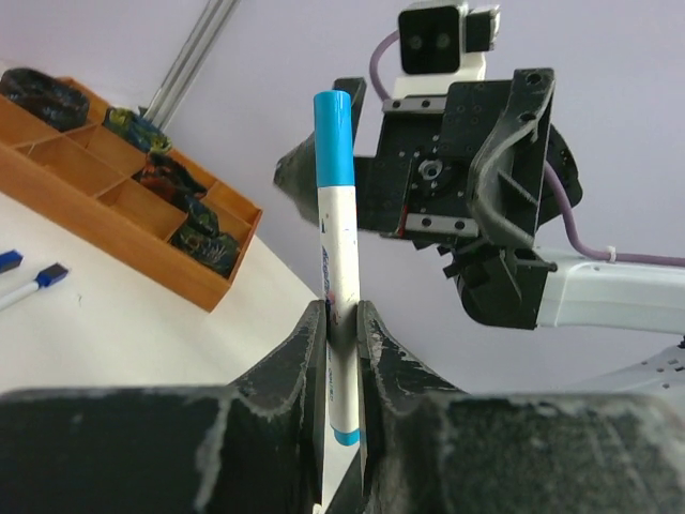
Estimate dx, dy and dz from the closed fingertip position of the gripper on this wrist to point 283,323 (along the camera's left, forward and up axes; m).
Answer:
(0.091, 0.441, -0.076)

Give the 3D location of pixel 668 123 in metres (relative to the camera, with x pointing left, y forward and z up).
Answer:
(-0.455, 0.588, 0.189)

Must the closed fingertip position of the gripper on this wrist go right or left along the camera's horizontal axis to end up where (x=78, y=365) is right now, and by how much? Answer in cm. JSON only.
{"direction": "left", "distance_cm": 22.3}

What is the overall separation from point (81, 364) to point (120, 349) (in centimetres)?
3.9

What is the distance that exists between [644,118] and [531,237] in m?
0.542

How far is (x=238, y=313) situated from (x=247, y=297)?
0.150 feet

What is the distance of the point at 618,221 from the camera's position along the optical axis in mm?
625

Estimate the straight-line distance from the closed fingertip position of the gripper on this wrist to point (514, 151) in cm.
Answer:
13.8

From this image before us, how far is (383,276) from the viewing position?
751 mm

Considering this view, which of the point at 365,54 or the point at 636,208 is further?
the point at 365,54

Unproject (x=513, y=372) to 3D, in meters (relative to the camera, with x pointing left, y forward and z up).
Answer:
(-0.282, 0.713, -0.199)

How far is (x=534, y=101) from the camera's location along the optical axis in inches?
8.51

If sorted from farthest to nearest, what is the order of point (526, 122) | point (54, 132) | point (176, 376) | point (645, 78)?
1. point (645, 78)
2. point (54, 132)
3. point (176, 376)
4. point (526, 122)

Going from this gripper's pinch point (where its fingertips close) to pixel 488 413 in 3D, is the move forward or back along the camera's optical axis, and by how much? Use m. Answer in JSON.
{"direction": "back", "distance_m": 0.116}

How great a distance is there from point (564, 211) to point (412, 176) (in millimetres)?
133

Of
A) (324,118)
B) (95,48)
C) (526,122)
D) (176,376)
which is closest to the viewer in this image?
(324,118)

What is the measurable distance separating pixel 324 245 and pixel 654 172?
2.157 feet

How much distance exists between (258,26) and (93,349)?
2.087ft

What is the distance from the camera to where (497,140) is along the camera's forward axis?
18.9 centimetres

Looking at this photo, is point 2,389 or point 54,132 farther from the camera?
point 54,132

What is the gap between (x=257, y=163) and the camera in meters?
0.795

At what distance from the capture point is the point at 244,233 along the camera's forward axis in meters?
0.624

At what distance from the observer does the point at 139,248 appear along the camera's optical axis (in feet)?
1.514

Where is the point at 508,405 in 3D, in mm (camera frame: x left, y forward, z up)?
(-13, 33, -12)

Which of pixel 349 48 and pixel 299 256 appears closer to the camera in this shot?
pixel 349 48

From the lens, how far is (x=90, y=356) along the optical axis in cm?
35.7

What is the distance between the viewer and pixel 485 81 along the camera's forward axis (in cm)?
25.1
